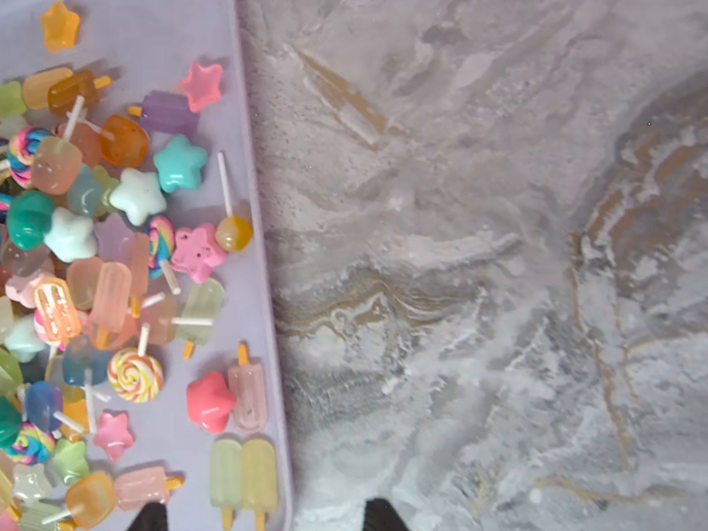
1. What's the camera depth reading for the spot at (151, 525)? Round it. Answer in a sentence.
It's 8cm away.
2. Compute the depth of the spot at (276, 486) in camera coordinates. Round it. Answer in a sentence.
It's about 19cm away.
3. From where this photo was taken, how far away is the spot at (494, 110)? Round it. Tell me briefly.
Maybe 19cm.
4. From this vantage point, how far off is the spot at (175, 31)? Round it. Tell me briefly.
19cm from the camera.
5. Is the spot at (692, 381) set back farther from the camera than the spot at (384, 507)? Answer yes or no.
yes
